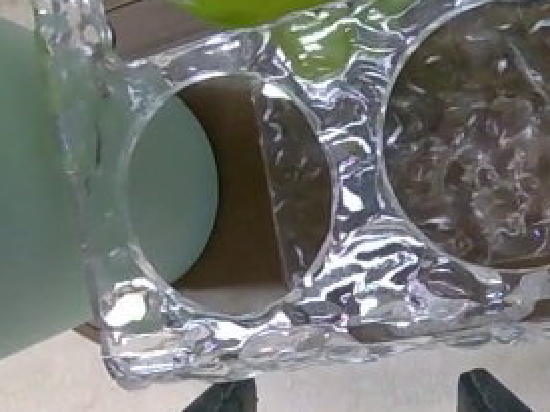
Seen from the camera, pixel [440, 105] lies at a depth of 11.5 centimeters.
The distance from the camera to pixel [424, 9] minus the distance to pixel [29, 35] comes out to -5.4 centimeters.
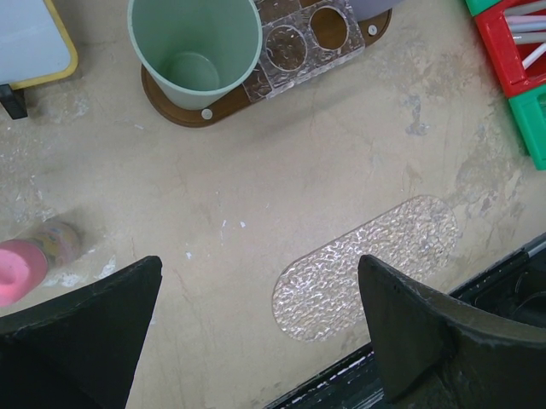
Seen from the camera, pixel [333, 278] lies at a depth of 43.7 centimeters.
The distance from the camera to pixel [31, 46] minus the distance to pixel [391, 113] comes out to -15.1 centimeters.
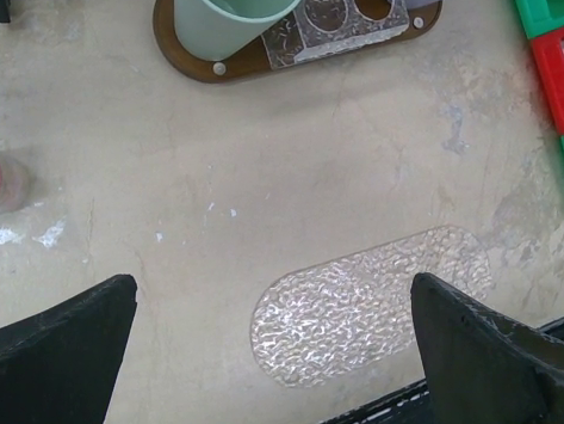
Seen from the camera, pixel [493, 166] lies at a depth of 54.6 centimeters.
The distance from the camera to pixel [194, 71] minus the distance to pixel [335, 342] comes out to -7.2 centimeters.
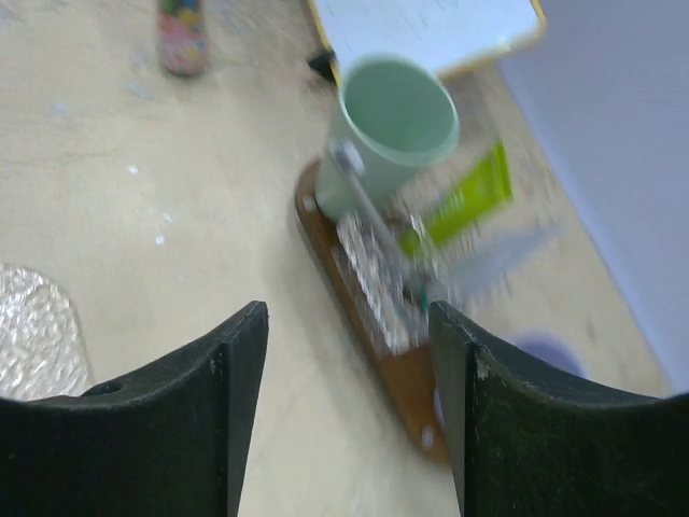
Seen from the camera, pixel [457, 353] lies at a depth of 11.3 centimeters.
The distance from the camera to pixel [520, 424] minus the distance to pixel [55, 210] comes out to -26.9 centimeters.
